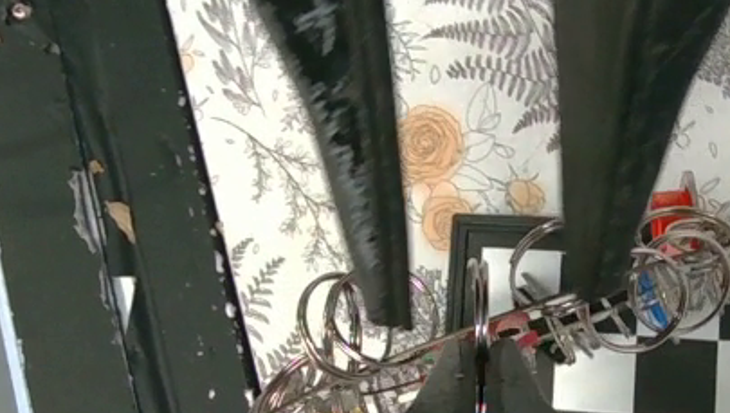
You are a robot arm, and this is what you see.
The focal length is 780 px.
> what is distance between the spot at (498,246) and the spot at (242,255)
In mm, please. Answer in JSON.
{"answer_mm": 134}
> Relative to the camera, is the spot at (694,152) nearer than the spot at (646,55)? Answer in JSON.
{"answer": false}
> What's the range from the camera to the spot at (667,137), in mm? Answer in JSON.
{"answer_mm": 98}
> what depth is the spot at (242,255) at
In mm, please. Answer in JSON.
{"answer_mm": 412}
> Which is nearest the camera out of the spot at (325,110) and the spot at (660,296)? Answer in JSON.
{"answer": "spot at (325,110)"}
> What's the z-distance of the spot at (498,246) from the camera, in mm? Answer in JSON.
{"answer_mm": 362}
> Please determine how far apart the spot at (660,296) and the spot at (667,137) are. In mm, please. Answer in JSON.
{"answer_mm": 249}
